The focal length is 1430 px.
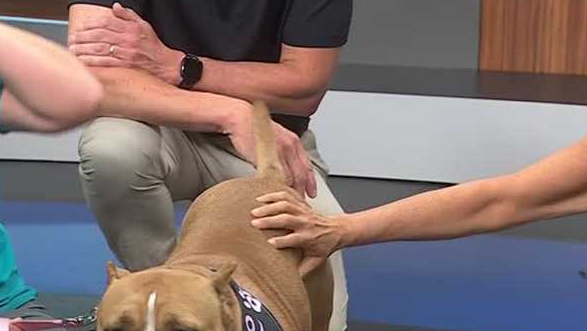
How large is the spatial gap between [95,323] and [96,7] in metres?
0.88

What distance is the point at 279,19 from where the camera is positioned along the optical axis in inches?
127

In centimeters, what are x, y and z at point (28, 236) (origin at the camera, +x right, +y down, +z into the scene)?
(-81, 22, 433)

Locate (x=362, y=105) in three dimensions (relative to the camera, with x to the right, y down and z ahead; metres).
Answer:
(0.24, -0.21, 5.02)

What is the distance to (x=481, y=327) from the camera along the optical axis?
3.65 meters

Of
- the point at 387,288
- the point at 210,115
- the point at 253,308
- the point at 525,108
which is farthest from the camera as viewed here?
the point at 525,108

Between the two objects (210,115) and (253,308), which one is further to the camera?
(210,115)

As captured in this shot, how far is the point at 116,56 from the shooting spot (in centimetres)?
307

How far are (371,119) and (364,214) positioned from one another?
99.7 inches

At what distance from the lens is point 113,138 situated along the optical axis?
3027mm

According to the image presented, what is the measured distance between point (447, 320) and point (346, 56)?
2.13 m

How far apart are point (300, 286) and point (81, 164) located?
780mm

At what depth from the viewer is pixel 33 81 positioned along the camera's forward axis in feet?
8.07

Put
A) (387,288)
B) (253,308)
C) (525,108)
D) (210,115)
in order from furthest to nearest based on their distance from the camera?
(525,108) > (387,288) > (210,115) > (253,308)

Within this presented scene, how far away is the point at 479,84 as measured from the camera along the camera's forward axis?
5.23m

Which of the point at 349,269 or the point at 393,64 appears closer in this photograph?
the point at 349,269

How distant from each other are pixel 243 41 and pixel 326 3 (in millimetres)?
203

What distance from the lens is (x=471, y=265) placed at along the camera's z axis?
4.15m

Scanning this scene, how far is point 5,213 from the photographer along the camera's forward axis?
4.56m

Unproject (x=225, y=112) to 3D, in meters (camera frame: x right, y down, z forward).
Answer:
(-0.14, -0.11, 2.94)

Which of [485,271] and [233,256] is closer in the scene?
[233,256]

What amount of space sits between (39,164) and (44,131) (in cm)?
272

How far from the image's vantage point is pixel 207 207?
8.45ft
